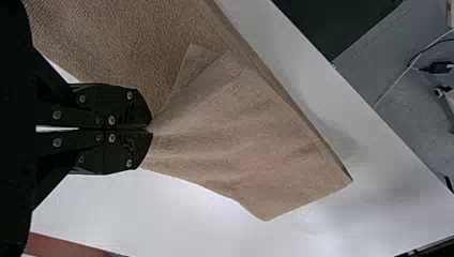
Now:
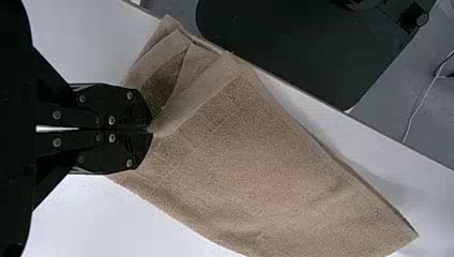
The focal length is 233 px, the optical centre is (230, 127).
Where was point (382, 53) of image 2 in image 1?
[362, 16]
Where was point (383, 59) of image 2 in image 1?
[361, 23]
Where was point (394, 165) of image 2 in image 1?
[316, 83]
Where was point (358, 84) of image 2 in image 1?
[330, 44]
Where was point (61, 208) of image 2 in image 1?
out of view
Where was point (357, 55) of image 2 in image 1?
[336, 11]
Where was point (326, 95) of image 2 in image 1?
hidden
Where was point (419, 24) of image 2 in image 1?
out of view
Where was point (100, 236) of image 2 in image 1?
out of view
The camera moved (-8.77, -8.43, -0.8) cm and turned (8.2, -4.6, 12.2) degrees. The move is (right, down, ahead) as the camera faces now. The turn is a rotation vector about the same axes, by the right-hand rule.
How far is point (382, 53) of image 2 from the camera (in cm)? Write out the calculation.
Same point in image 1: (362, 16)
Lens distortion: small
Corrected for the turn = (362, 16) rotated by (-8.2, 4.6, -12.2) degrees = (355, 24)
Disparity in y = 24 - 53 = -29 px
Pixels from centre = 24 - 127 = -103 px
Depth = (focal length · move down - pixels from centre · move ahead) / disparity = (233 · (-8.43) - (-103) · (-0.8)) / (-29) = (-1964.19 - 82.4) / (-29) = -2046.59 / (-29) = 70.6 cm
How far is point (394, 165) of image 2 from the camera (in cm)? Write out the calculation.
Same point in image 1: (316, 83)
Lens distortion: small
Corrected for the turn = (316, 83) rotated by (-8.2, 4.6, -12.2) degrees = (328, 97)
Disparity in y = 97 - 165 = -68 px
Pixels from centre = 97 - 127 = -30 px
Depth = (focal length · move down - pixels from centre · move ahead) / disparity = (233 · (-8.43) - (-30) · (-0.8)) / (-68) = (-1964.19 - 24) / (-68) = -1988.19 / (-68) = 29.2 cm
